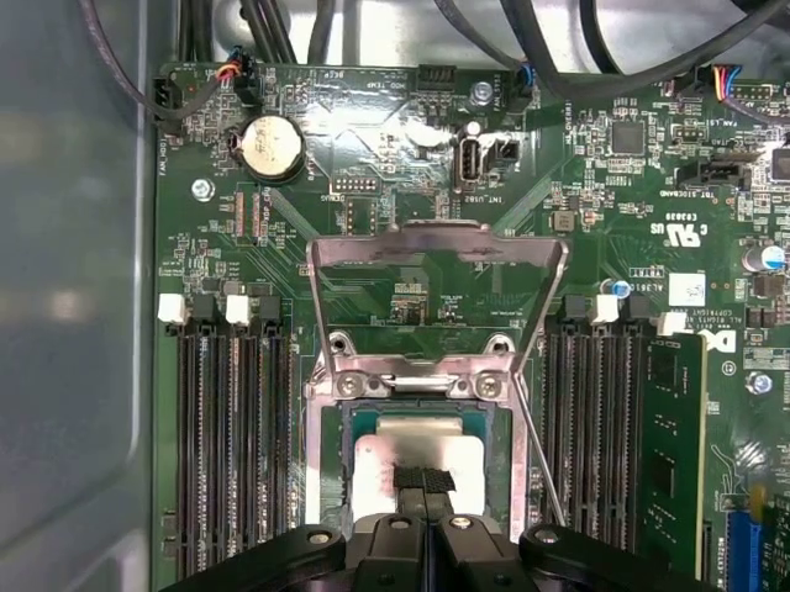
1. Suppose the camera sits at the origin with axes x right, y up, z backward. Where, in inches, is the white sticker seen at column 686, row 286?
4.1, 0.2, -6.8
